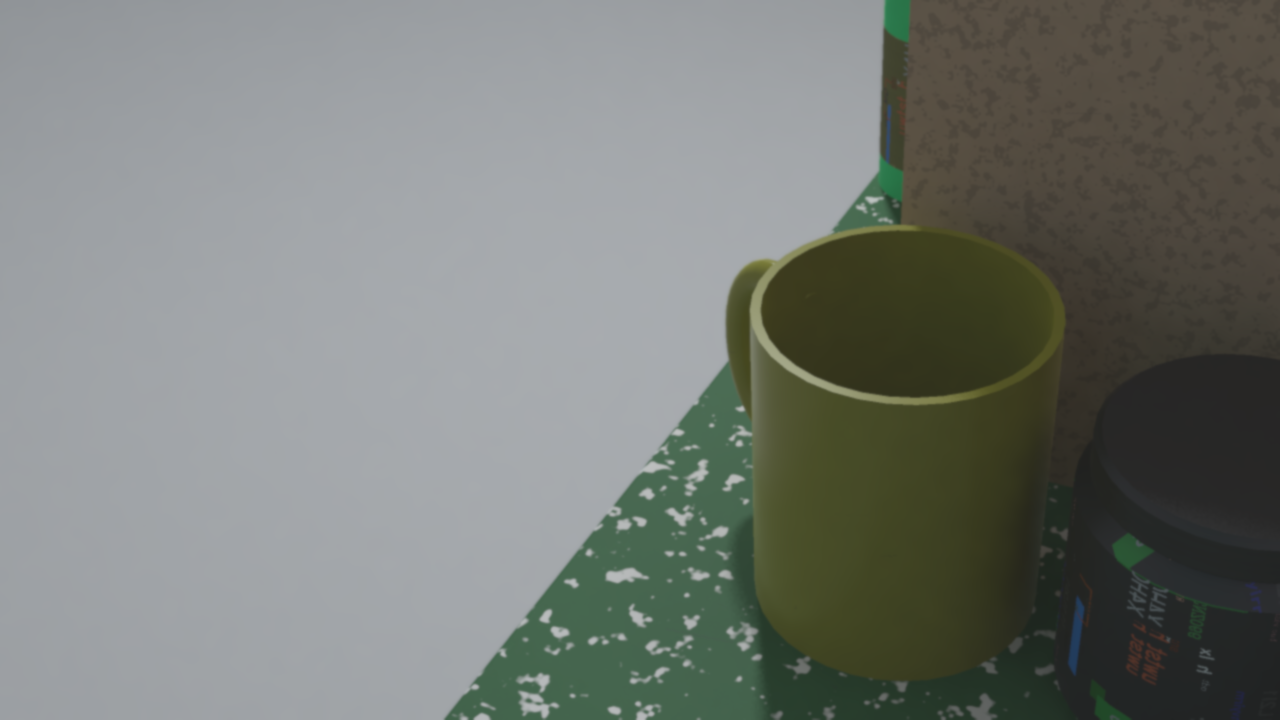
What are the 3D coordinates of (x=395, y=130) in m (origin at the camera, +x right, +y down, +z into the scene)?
(-0.313, -0.294, 2.333)

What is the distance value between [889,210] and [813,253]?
0.22m

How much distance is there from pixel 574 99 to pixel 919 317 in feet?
6.03

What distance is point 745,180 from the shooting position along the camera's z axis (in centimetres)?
219.1

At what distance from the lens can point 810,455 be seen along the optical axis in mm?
514

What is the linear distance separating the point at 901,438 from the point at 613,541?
0.14 m

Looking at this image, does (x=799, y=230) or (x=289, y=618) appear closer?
(x=289, y=618)

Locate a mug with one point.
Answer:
(897, 483)

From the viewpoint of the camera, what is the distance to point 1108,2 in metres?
0.52

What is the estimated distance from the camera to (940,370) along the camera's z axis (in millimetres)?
585

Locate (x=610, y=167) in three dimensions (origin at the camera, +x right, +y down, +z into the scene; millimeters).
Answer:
(-36, -236, 2232)

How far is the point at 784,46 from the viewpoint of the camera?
2.47 meters

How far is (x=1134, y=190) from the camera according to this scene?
21.47 inches

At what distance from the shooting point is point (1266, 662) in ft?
1.56

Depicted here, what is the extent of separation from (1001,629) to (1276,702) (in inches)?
3.60

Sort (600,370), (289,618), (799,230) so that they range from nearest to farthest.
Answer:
(289,618) < (600,370) < (799,230)

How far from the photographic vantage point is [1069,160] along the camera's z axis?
21.61 inches

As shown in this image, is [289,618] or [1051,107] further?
[289,618]
